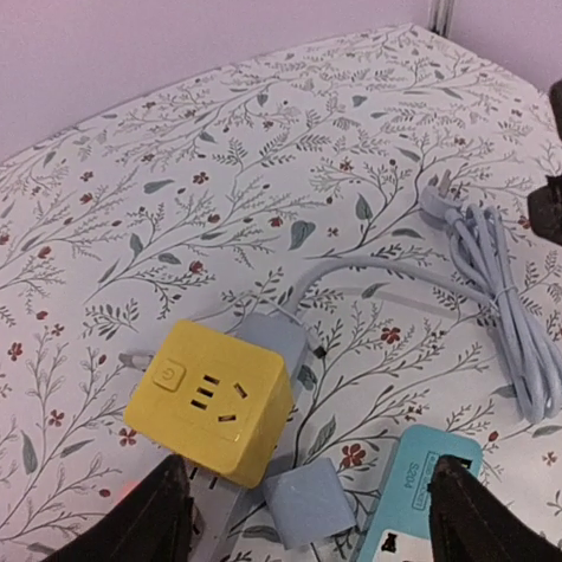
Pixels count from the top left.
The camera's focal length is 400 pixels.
- If the yellow cube socket @ column 213, row 399 were in the middle of the frame, which direction, right or left, would the camera turn to put the teal power strip @ column 398, row 533 there instead?
- Right
- From the camera's view, is it untrue that the teal power strip @ column 398, row 533 is not to the left of the yellow cube socket @ column 213, row 399?
- No
